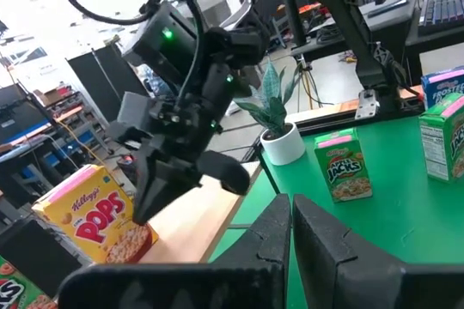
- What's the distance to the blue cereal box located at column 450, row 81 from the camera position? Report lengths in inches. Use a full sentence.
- The range from the camera to the blue cereal box located at column 450, row 81 is 19.3 inches.
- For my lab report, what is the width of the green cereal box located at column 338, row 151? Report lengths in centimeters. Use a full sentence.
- To fit around the green cereal box located at column 338, row 151, the fingers should spread 7.1 centimeters.
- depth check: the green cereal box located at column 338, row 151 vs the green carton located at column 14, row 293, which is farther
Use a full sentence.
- Comparing the green carton located at column 14, row 293 and the green cereal box located at column 338, row 151, the more distant object is the green cereal box.
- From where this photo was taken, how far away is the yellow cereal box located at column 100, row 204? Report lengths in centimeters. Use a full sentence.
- The z-distance from the camera to the yellow cereal box located at column 100, row 204 is 32.3 centimeters.
